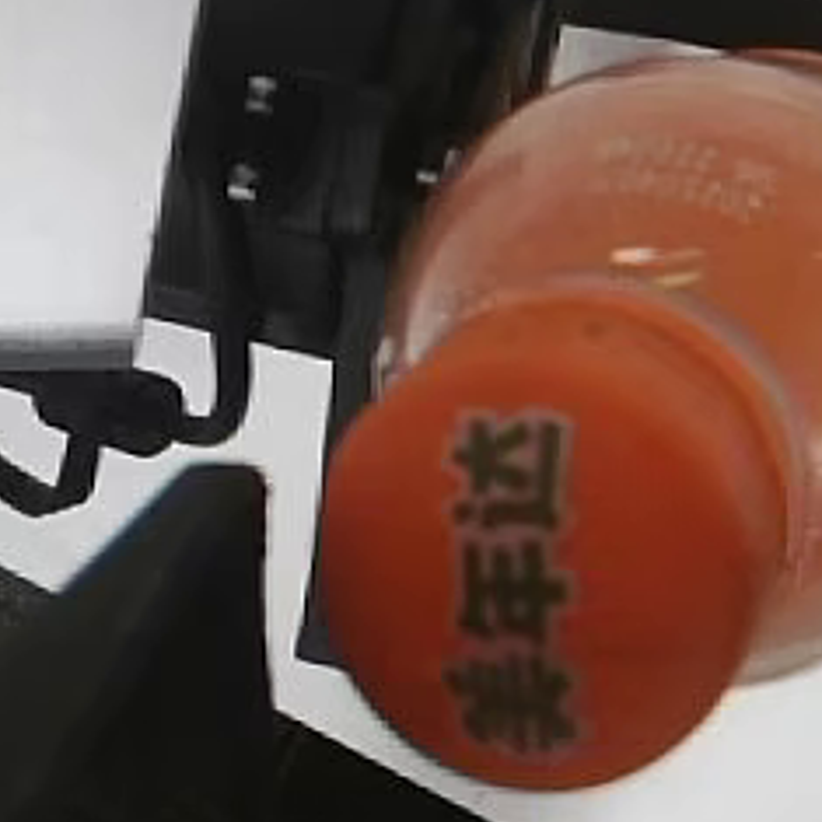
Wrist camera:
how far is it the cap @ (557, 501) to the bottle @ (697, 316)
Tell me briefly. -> Measured point to point, the cap @ (557, 501) and the bottle @ (697, 316) are 1.7 cm apart.
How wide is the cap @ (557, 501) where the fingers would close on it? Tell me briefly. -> A gripper closing on the cap @ (557, 501) needs an opening of about 3.2 cm.
